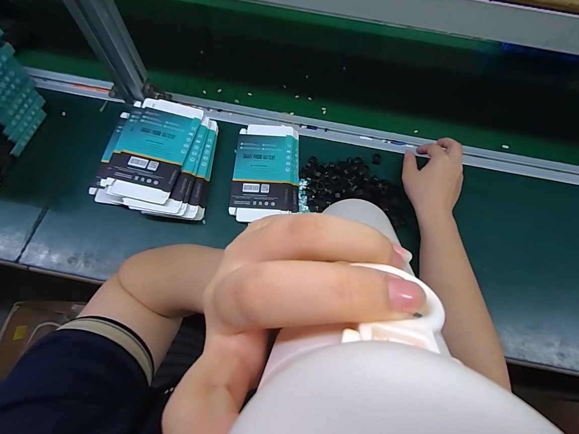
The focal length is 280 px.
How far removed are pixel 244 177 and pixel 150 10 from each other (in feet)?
1.503

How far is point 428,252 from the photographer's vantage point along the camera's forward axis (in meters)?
0.382

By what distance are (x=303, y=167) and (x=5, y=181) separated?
453mm

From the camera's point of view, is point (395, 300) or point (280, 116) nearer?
point (395, 300)

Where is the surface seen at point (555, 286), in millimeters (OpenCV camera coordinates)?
(379, 99, 405)

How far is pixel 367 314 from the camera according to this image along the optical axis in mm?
72

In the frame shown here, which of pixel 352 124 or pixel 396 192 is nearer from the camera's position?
pixel 396 192

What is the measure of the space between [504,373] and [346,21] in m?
0.669

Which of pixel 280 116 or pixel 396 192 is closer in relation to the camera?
pixel 396 192

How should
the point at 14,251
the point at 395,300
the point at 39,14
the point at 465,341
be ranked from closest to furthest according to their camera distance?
the point at 395,300
the point at 465,341
the point at 14,251
the point at 39,14

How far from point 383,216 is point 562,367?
0.367 meters

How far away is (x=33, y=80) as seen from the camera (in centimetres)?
44.4

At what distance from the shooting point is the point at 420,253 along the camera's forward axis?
395 millimetres

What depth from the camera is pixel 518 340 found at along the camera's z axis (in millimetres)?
383

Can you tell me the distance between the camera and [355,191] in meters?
0.439

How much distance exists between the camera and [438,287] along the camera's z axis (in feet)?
1.193

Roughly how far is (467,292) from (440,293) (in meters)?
0.030

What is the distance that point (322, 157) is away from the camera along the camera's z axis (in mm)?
473

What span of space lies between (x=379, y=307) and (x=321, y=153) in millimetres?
429

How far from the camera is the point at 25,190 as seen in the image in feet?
1.408

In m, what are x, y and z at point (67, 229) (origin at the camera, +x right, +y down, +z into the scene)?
(-0.318, 0.017, 0.409)

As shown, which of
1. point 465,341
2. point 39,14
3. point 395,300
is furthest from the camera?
point 39,14

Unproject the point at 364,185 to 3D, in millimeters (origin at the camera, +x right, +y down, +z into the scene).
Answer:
(116, -48, 442)
